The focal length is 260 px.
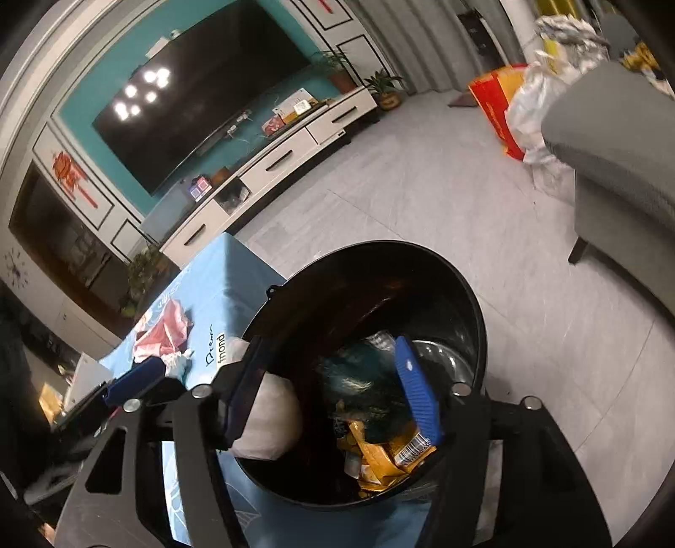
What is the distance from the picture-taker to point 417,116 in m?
1.52

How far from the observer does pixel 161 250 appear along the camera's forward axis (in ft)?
5.48

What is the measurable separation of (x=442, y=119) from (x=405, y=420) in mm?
1699

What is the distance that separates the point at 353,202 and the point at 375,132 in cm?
87.9

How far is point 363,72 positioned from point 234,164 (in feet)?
4.54

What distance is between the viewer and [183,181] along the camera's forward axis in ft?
5.40

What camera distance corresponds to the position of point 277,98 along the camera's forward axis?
5.572 feet

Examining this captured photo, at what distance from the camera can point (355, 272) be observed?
0.26 meters

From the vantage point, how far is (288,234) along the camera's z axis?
54.13 inches

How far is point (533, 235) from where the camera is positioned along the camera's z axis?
22.05 inches

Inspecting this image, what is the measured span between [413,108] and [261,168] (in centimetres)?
127.3

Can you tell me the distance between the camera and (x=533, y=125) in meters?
0.45

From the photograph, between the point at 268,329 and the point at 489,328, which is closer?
the point at 268,329

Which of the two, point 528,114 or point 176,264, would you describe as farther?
point 176,264

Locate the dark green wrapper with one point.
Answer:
(362, 387)

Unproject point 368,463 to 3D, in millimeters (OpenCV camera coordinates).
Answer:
(28, 154, 169)

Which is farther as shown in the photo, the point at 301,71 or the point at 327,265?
the point at 301,71

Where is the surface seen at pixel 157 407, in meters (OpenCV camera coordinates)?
(-0.062, 0.047, 0.067)
